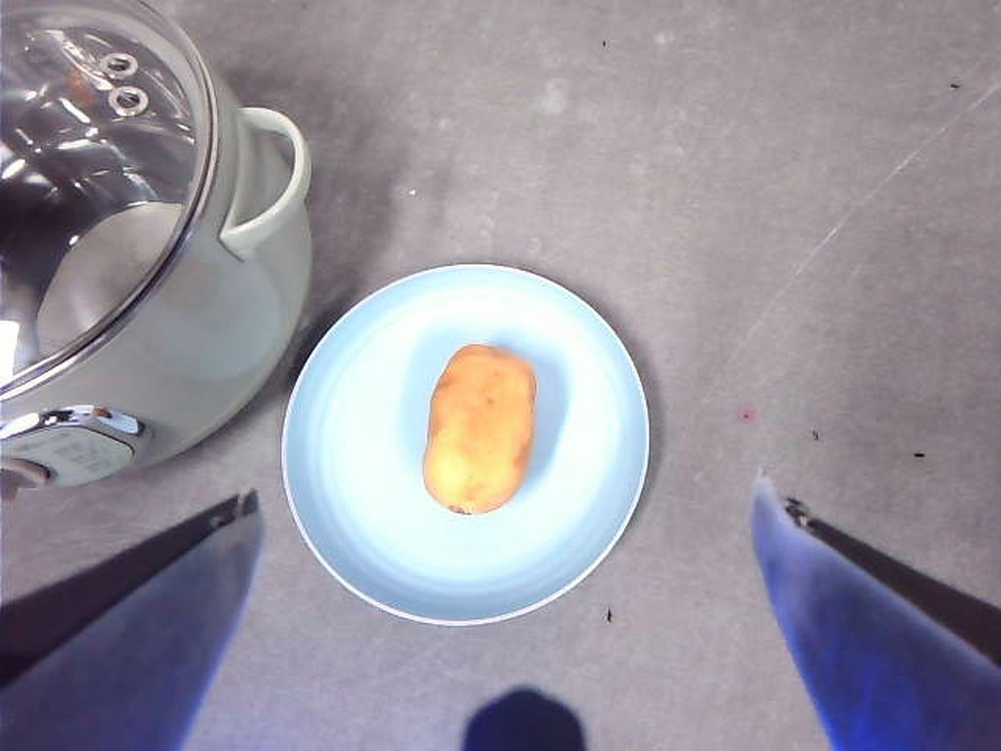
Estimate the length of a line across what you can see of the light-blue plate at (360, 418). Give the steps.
Actual size: about 19.8 cm
Edges: (283, 445), (648, 445)
Size in the image = 648 - 283 = 365 px
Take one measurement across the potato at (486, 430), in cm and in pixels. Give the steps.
Actual size: about 5.2 cm
Edges: (429, 423), (532, 436)
Size in the image = sqrt((532 - 429)^2 + (436 - 423)^2) = 104 px
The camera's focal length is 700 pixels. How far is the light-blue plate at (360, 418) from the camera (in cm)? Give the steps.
Depth = focal length * actual size / size in the image = 700 * 19.8 / 365 = 38.0 cm
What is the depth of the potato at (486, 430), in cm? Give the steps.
Depth = focal length * actual size / size in the image = 700 * 5.2 / 104 = 35.0 cm
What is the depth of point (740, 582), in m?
0.370
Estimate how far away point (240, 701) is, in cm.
5.2
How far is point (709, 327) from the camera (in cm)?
41.5
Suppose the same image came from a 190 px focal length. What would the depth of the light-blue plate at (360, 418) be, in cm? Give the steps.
Depth = focal length * actual size / size in the image = 190 * 19.8 / 365 = 10.3 cm
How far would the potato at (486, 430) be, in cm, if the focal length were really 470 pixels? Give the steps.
Depth = focal length * actual size / size in the image = 470 * 5.2 / 104 = 23.5 cm
